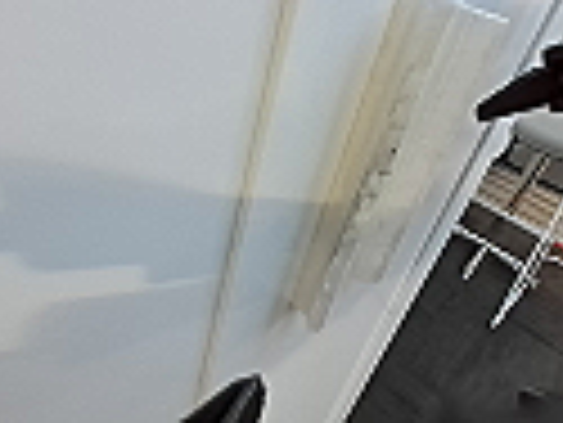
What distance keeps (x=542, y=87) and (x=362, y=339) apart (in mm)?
408

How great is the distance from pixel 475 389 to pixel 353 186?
1476mm

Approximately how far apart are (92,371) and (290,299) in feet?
0.45

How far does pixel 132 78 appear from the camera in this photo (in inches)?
4.90

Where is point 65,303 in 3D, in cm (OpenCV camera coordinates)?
(-7.5, 3.2, 14.6)

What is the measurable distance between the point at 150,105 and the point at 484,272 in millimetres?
2161

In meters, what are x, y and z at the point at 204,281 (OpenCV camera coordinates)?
(-0.037, 0.034, 0.200)

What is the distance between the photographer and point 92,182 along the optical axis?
13.1cm

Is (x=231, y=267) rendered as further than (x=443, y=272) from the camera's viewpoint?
No

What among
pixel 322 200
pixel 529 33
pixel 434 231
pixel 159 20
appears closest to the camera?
pixel 159 20

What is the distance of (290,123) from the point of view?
0.18 m

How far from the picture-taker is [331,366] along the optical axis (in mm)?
514

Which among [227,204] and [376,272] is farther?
[376,272]

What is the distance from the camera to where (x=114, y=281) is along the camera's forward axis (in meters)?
0.16

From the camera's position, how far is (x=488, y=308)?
1.76 metres

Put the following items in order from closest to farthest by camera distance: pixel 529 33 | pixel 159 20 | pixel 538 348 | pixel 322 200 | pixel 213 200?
pixel 159 20
pixel 213 200
pixel 322 200
pixel 529 33
pixel 538 348

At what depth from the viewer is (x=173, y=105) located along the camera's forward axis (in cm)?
13.8

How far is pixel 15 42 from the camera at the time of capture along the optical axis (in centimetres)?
10.1

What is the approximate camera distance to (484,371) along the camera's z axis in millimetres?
1456

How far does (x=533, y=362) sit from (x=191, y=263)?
1.81 meters

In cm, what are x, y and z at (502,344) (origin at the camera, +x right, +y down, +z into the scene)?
(90.6, 54.6, 158.4)

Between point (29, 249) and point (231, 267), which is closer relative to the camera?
point (29, 249)

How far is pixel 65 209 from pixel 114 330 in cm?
6.6
